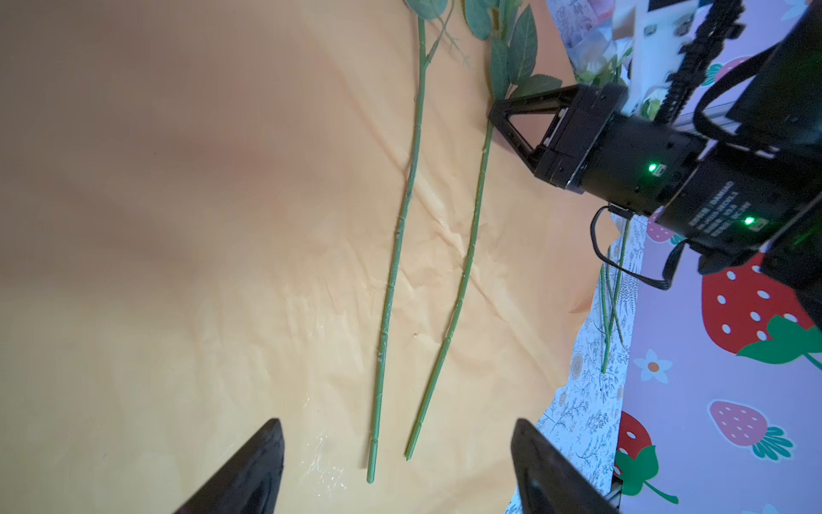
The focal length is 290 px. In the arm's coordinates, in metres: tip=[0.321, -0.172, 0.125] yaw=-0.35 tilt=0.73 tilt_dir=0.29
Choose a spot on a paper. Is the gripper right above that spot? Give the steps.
Paper: pixel (206, 129)
Spot straight below the gripper: (293, 344)
Offset right in the image ≈ -0.044 m
Offset up in the image ≈ 0.117 m
Image right, in the arm's axes = (cos(yaw), sin(yaw)) = (cos(-0.35), sin(-0.35)) = (0.939, -0.343)
Image up, in the arm's axes = (-sin(yaw), cos(yaw)) = (0.343, 0.939)
Move = offset right · image right + offset up · image up = -0.044 · (0.939, -0.343) + 0.117 · (0.343, 0.939) = (-0.001, 0.125) m
New position = tip + move = (0.321, -0.172) + (-0.001, 0.125) = (0.320, -0.047) m
Length of the move = √((-0.001)² + 0.125²) = 0.125 m
Lined up (within 0.02 m)? 0.125 ≥ 0.02, so no
